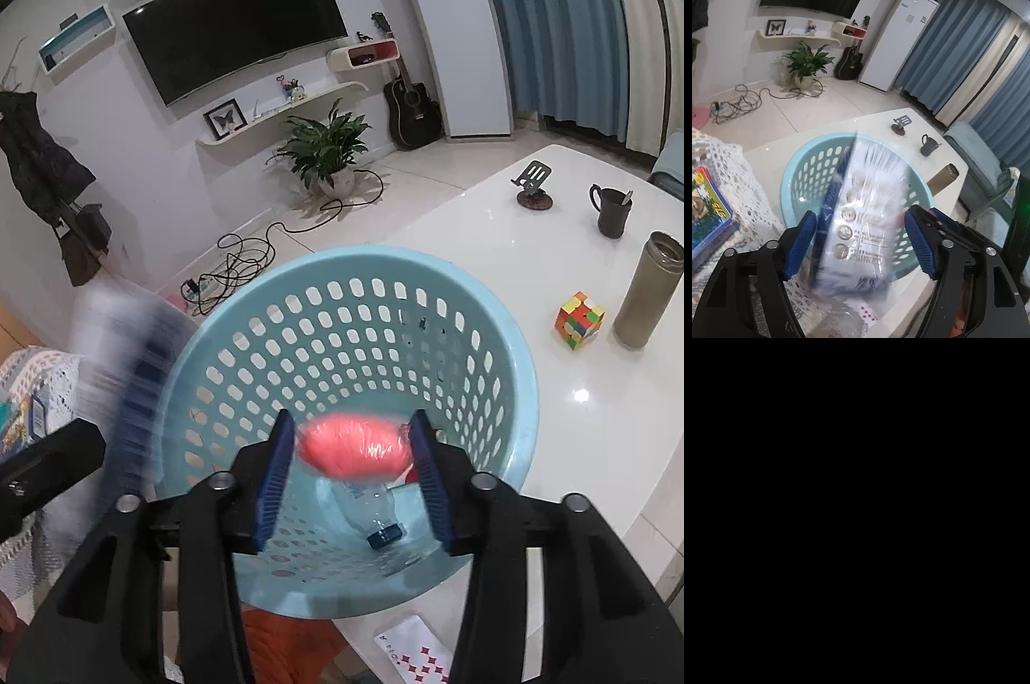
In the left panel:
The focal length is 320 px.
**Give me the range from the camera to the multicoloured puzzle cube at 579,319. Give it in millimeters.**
373 millimeters

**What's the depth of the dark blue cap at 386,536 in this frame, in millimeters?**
294 millimeters

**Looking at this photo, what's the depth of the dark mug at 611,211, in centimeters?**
44.5 centimeters

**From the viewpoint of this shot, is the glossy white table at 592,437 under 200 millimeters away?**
No

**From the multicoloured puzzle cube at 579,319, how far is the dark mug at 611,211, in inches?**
12.7 inches

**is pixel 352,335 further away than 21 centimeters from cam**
Yes

